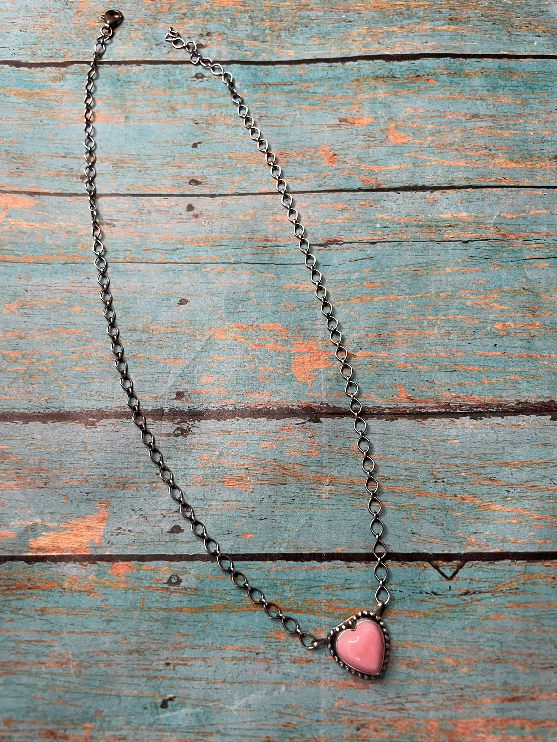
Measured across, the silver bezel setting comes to 2.0 centimetres.
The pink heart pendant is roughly 2.1 centimetres across.
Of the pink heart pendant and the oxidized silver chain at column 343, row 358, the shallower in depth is the pink heart pendant.
